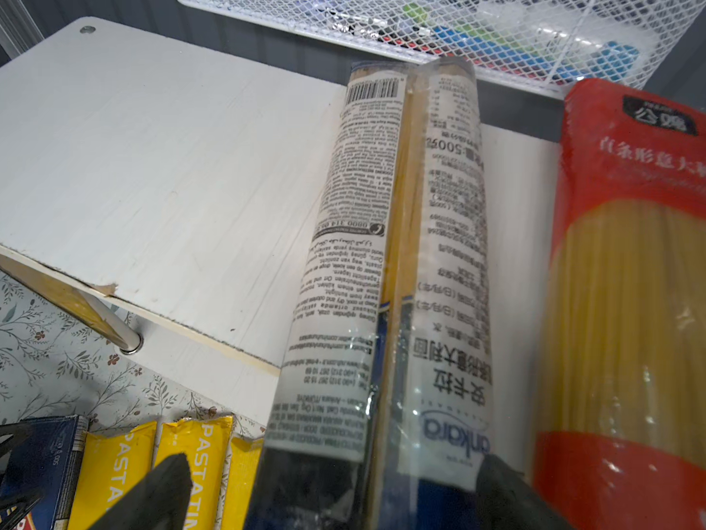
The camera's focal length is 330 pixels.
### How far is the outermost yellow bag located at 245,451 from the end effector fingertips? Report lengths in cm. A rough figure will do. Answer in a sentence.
Measured at the fingertips, my distance to the outermost yellow bag located at 245,451 is 38 cm.

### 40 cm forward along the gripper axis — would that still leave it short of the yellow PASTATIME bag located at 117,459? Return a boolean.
False

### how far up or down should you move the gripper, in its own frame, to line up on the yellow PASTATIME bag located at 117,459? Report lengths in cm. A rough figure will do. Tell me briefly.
It's 28 cm down in the gripper's frame.

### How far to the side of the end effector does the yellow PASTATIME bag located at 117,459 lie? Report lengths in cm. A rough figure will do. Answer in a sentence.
The off-center distance of the yellow PASTATIME bag located at 117,459 from the gripper centerline is 26 cm to the left.

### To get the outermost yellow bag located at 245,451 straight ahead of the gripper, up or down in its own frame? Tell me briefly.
The gripper should go down.

